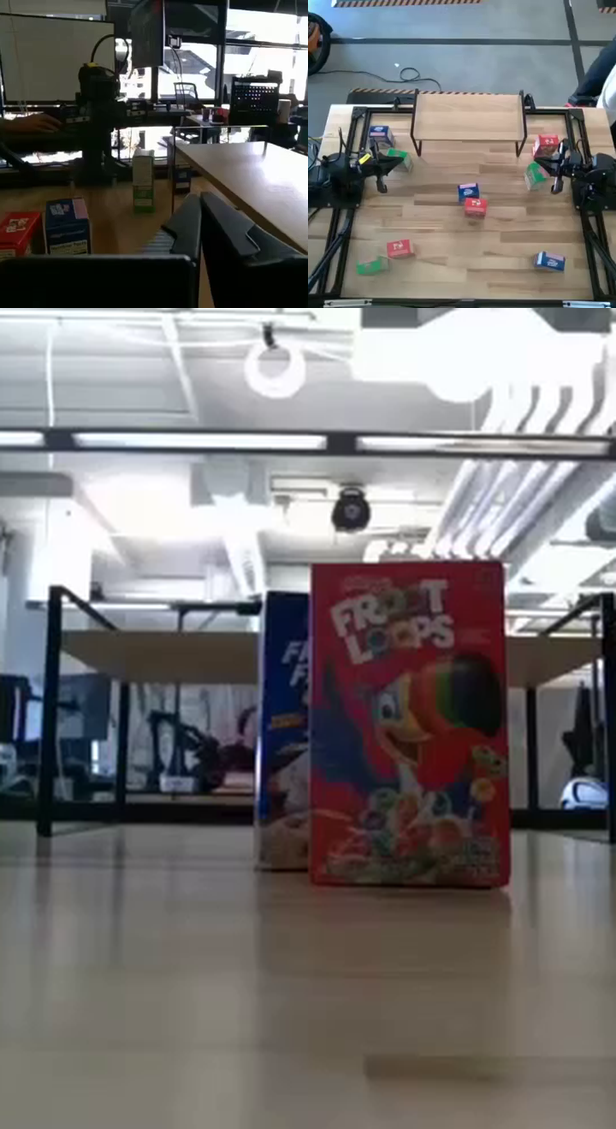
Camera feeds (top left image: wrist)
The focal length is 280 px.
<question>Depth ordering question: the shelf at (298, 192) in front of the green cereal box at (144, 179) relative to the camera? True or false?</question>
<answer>true</answer>
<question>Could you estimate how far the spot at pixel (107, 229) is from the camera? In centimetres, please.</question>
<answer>approx. 51 centimetres</answer>
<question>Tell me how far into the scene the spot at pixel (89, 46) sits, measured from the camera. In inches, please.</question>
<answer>approx. 121 inches</answer>
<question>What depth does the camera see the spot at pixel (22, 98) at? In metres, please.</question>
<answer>approx. 3.09 metres</answer>
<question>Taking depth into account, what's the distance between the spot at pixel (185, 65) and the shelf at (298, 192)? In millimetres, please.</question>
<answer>approx. 3467 millimetres</answer>
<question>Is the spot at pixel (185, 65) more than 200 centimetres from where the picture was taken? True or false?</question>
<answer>true</answer>
